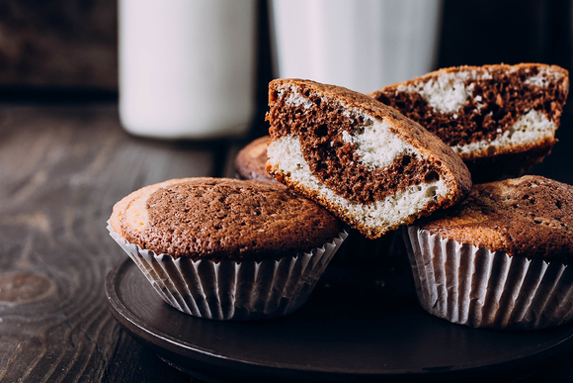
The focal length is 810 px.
Depth reading at the white paper liner located at 232,280? (in m) Return JSON.
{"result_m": 0.233}

What's the distance to the muffin located at 226,244 from the camera position? (in m) Return JSON.
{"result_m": 0.228}

How long is the muffin located at 226,244 from one end to the other? (in m) Return JSON.
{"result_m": 0.065}

